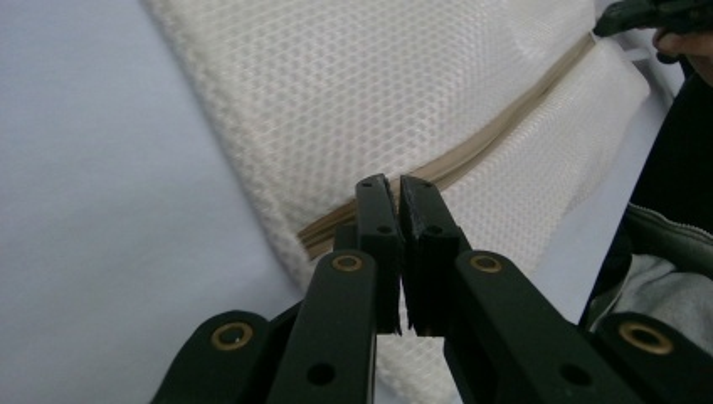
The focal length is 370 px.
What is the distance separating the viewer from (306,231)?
0.415ft

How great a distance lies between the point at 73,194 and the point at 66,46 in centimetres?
4.4

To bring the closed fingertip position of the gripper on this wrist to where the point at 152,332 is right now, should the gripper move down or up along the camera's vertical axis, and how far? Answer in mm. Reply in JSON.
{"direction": "down", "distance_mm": 31}

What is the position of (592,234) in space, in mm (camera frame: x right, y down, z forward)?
(172, 24, 261)

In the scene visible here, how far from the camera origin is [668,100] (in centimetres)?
41.6

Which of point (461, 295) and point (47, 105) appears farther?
point (47, 105)

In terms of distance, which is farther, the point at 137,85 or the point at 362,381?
the point at 137,85

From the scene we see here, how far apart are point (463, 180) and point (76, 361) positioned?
16.5cm

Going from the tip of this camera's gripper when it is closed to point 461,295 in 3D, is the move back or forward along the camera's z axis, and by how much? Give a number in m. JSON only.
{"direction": "back", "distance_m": 0.044}

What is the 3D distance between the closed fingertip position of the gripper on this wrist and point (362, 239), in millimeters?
32

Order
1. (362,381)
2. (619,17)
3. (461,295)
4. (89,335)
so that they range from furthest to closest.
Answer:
(619,17) > (89,335) > (461,295) > (362,381)

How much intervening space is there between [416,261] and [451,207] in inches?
4.03

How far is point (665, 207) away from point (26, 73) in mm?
570

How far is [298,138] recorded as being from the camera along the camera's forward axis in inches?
5.55

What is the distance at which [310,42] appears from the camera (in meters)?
0.151

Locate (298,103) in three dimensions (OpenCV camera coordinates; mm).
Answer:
(-22, -38, 144)

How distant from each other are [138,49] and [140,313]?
3.22 inches

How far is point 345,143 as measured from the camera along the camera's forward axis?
0.150 metres

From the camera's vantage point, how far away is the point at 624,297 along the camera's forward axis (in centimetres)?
32.3

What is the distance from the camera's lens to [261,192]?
0.419 ft

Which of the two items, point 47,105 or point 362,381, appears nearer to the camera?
point 362,381

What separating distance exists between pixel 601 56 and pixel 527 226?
21.1 centimetres

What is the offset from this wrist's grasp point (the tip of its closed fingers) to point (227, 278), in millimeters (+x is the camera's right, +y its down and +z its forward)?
(-52, 18, 5)

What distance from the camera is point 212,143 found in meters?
0.123

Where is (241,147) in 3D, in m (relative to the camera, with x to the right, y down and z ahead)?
(-0.040, -0.019, 0.127)

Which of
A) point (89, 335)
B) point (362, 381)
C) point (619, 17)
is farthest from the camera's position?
point (619, 17)

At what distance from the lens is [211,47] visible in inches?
5.05
